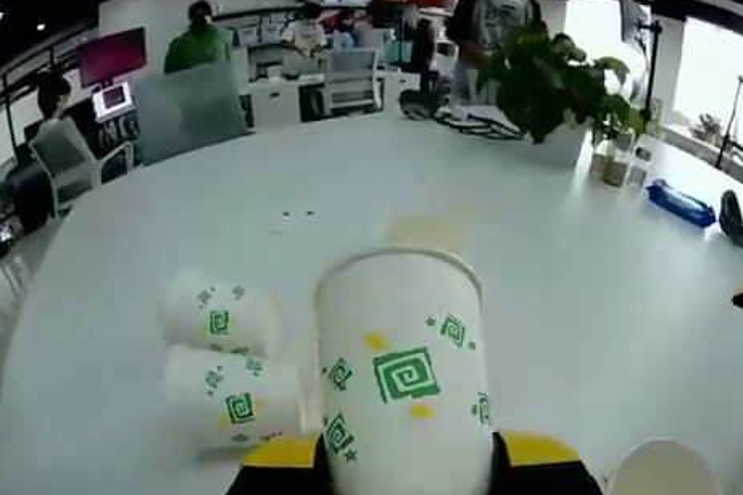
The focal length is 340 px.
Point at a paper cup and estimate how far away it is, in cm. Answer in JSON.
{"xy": [406, 411], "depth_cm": 8.4}
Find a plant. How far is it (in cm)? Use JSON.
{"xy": [550, 86], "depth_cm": 53.7}
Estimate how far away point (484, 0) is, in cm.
116.1
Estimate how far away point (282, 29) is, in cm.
378.9
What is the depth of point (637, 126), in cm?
57.0
